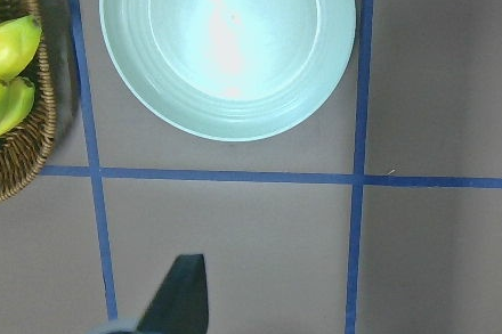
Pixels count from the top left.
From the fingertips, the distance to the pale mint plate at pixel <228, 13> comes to 31.6 centimeters.
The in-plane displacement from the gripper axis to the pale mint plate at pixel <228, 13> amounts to 9.7 centimeters left and 7.8 centimeters up.
